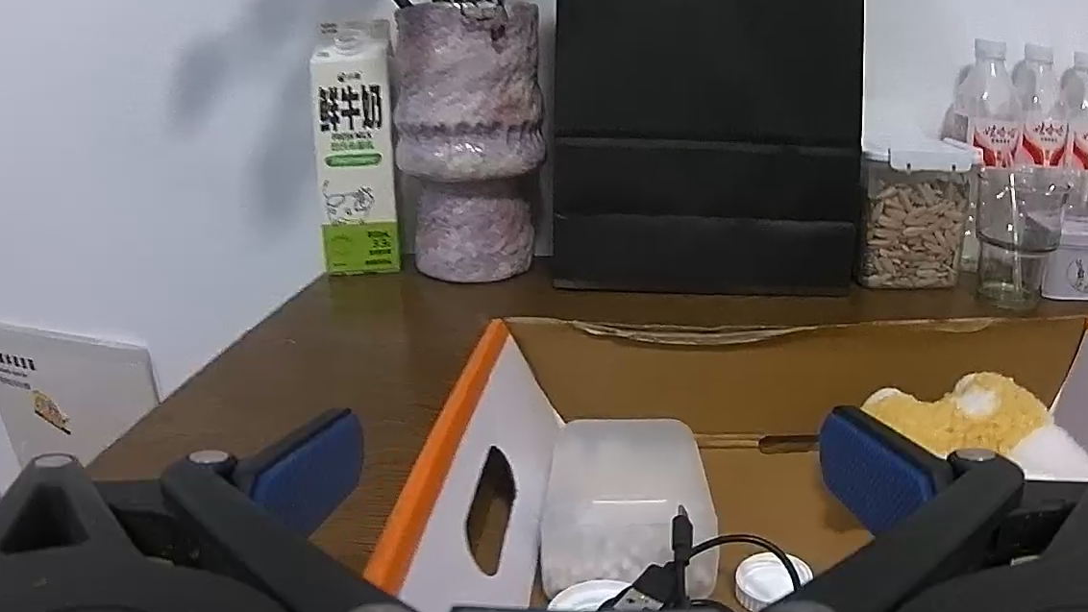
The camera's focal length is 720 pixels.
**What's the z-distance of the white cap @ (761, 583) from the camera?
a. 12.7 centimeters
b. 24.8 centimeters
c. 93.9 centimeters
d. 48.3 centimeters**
b.

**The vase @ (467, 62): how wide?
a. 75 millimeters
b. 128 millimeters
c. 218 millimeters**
b.

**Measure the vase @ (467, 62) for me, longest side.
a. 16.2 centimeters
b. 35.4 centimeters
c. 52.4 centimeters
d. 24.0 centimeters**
d.

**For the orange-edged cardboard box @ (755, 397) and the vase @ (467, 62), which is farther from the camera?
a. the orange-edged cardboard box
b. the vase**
b.

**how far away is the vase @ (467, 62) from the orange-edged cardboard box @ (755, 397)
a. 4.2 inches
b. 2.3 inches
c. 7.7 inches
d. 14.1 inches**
d.

